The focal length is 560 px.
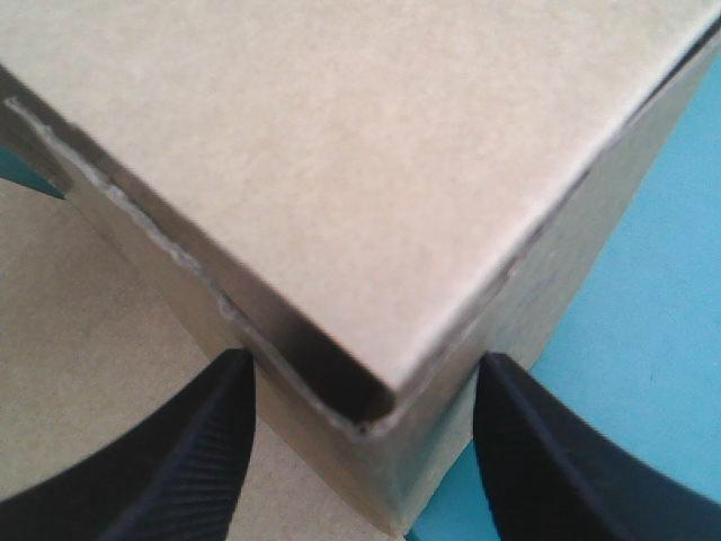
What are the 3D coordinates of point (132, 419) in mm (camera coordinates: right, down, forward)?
(-113, 87, 279)

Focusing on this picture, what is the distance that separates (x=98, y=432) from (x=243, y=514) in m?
0.09

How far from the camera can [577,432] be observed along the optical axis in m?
0.09

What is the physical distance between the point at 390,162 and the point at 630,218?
8.33 inches

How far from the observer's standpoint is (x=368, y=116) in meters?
0.09

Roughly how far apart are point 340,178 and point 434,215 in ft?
0.05

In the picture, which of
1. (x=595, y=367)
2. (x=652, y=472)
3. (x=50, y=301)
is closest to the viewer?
(x=652, y=472)

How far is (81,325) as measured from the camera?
0.997ft

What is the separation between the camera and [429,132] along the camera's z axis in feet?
0.29

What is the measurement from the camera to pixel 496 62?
0.10 meters

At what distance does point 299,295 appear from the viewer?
0.08m

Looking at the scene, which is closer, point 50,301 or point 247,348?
point 247,348

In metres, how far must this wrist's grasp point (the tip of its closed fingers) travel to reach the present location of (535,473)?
0.04

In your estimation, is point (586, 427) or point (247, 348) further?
point (247, 348)

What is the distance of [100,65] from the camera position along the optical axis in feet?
0.33

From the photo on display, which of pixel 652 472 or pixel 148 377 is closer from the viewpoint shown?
pixel 652 472

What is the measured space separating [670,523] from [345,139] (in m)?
0.07

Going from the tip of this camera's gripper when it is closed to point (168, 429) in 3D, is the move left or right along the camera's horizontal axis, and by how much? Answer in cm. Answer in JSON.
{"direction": "left", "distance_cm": 3.0}

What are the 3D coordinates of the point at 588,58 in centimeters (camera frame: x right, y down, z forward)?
(3.8, -3.1, 9.3)

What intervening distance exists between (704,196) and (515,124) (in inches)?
8.42

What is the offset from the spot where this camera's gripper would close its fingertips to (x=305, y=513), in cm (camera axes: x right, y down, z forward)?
(-2.5, 8.8, 12.9)

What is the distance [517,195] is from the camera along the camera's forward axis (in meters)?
0.08

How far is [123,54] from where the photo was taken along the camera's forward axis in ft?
0.34

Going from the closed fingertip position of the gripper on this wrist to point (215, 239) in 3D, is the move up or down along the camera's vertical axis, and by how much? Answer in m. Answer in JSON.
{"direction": "up", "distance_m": 0.033}

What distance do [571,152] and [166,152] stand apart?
0.07 metres

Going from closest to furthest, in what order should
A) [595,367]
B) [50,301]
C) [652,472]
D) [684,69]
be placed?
[652,472] < [684,69] < [595,367] < [50,301]

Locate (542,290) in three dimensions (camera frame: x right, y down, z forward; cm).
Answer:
(4.1, 1.0, 12.5)
